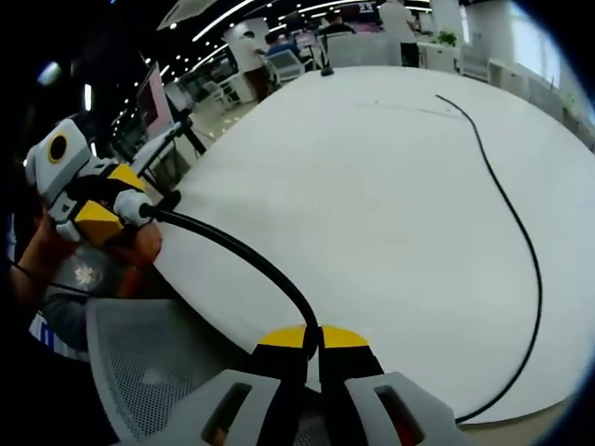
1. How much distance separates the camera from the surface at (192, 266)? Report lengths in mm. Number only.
293
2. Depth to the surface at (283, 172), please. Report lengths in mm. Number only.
348
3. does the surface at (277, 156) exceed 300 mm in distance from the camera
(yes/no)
Yes.
